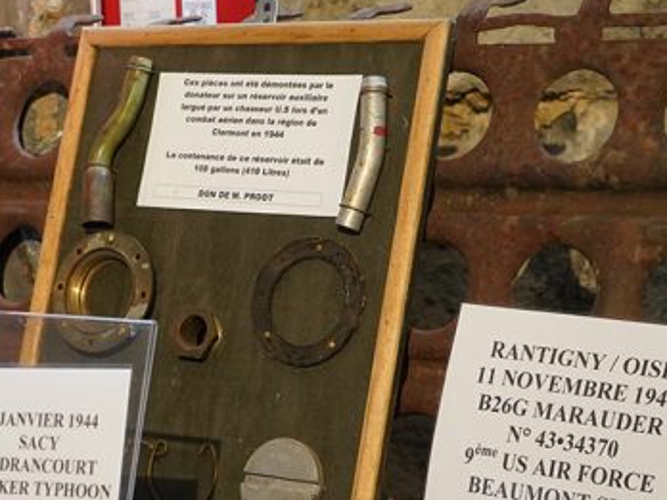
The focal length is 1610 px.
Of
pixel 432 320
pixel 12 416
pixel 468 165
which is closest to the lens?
pixel 12 416

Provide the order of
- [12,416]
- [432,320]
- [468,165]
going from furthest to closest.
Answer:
[432,320] > [468,165] > [12,416]

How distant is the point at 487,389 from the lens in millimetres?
1765

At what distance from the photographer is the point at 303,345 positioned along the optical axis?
6.05 feet

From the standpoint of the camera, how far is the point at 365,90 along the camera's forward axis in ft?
6.14

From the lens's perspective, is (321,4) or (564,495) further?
(321,4)

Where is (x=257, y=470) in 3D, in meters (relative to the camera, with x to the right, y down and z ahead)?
(-0.09, 0.25, 1.83)

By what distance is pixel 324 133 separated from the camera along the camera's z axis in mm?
1887

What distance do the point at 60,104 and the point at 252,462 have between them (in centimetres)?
83

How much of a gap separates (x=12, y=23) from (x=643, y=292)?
3.55 ft

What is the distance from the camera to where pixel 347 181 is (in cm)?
185

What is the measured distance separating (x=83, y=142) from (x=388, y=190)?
42 centimetres

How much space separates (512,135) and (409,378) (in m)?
0.31

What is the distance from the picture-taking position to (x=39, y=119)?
2454 mm

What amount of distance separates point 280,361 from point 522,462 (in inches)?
12.2

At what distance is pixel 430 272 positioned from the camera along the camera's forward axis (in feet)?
7.89

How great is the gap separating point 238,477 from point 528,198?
18.4 inches

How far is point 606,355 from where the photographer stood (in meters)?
1.72

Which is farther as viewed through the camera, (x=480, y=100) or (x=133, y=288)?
(x=480, y=100)

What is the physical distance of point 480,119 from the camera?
241cm

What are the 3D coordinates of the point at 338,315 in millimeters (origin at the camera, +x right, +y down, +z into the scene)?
(5, 74, 1833)

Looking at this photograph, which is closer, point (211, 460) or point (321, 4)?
point (211, 460)

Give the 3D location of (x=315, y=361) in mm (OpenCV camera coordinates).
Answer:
(-21, 127, 1830)
